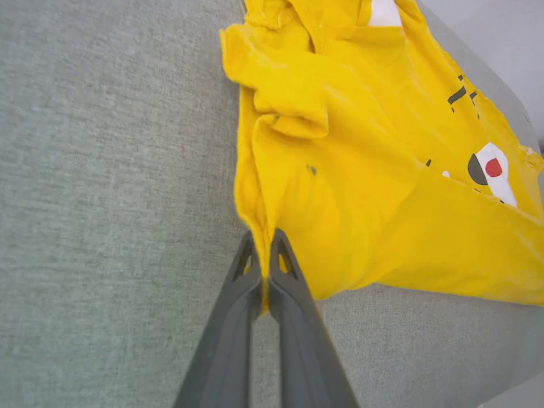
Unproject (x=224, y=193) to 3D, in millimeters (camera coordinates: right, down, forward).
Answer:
(-22, -5, 129)

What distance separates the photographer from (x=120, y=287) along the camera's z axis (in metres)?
0.11

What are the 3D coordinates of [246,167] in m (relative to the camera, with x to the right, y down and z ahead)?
(-0.011, -0.015, 0.115)

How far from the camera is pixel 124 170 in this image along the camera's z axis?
0.11m

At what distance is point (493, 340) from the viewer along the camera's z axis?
10.16 inches

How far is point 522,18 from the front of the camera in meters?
0.49

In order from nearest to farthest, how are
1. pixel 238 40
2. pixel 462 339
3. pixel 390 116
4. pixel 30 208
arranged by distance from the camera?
pixel 30 208
pixel 238 40
pixel 390 116
pixel 462 339

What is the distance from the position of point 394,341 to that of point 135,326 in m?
0.16

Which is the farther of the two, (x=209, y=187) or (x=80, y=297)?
(x=209, y=187)

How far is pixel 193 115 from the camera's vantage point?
0.13 m

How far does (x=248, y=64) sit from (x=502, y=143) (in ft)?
1.08

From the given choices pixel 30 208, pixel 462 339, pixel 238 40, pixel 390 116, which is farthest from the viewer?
pixel 462 339

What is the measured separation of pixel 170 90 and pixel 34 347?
110 millimetres

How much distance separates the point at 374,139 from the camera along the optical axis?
0.515ft

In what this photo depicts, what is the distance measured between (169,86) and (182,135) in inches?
0.89

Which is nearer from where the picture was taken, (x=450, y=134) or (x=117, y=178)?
(x=117, y=178)

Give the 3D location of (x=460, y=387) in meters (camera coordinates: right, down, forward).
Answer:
(0.158, 0.154, 0.229)

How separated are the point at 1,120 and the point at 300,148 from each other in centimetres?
11.6

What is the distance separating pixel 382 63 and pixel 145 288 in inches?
8.22

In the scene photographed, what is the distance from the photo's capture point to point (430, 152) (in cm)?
21.7

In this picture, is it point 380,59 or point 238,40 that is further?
point 380,59

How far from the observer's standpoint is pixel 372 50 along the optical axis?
19.2cm

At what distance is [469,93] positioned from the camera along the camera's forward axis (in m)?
0.28
